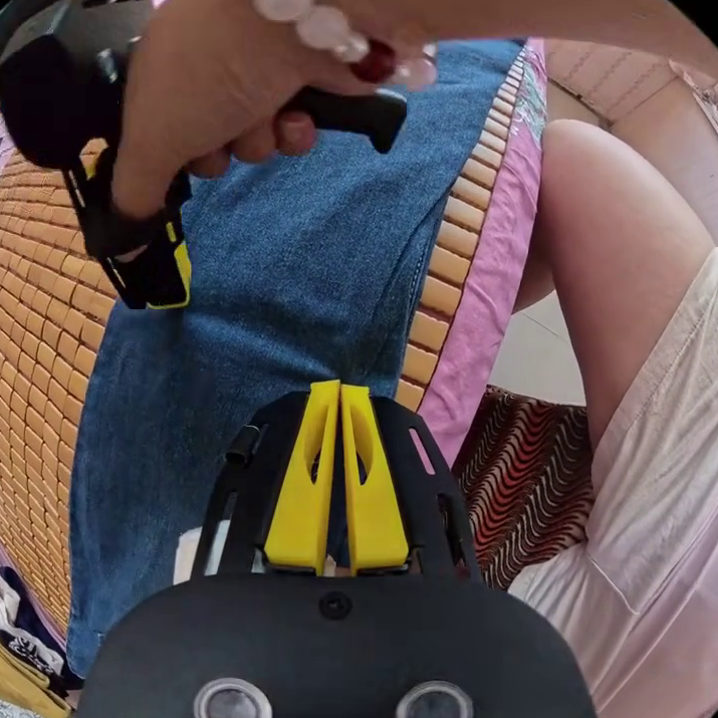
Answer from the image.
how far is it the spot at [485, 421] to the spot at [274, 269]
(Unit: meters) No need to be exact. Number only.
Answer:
0.47
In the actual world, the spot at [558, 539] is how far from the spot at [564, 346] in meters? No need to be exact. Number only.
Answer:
0.77
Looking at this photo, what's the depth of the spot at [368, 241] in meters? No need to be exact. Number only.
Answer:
0.18
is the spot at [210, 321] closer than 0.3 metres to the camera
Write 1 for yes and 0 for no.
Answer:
1
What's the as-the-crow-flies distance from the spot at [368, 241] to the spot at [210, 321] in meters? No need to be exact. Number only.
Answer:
0.12
